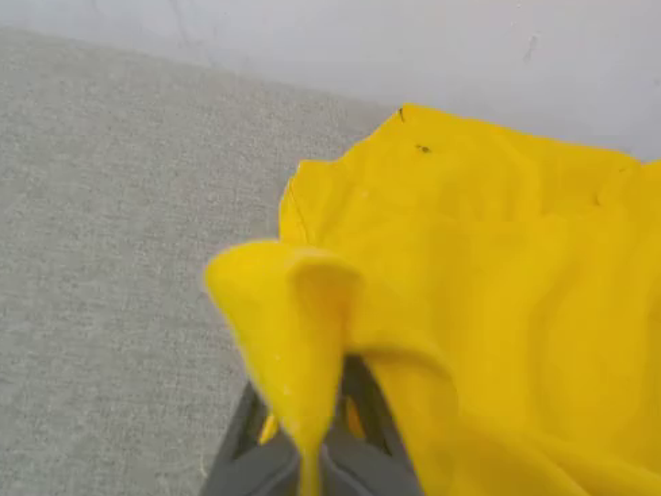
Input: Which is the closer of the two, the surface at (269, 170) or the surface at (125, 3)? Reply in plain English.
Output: The surface at (269, 170) is closest.
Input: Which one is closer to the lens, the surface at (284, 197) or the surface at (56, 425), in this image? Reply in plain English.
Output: Looks like the surface at (56, 425).
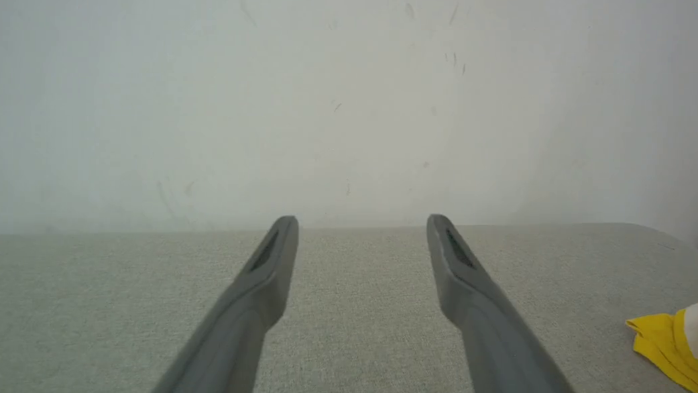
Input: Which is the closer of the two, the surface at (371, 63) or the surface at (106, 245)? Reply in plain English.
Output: The surface at (106, 245) is closest.
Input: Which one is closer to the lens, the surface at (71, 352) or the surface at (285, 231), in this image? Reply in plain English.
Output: Looks like the surface at (285, 231).
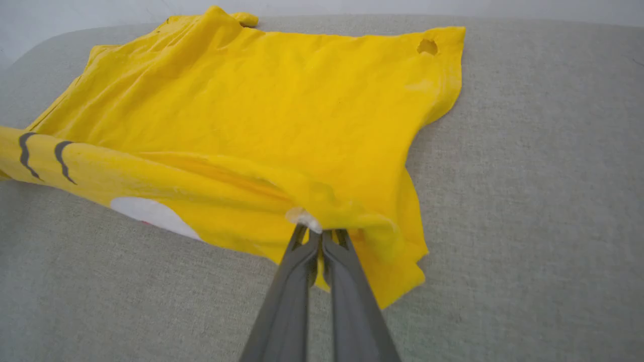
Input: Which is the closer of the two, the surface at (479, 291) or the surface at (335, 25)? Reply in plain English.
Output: The surface at (479, 291) is closest.
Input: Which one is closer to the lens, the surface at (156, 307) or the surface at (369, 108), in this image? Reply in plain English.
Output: Looks like the surface at (156, 307).
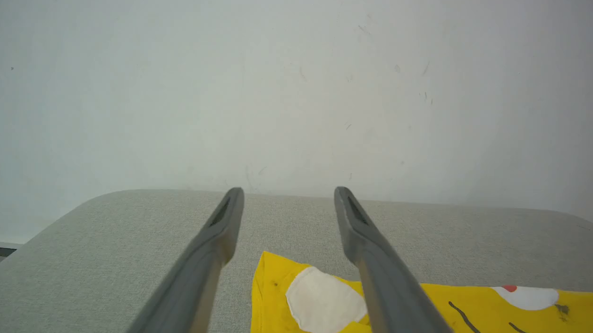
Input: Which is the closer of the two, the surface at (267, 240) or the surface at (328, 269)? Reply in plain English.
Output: The surface at (328, 269) is closest.
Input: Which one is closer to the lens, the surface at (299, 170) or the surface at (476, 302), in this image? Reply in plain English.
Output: Looks like the surface at (476, 302).
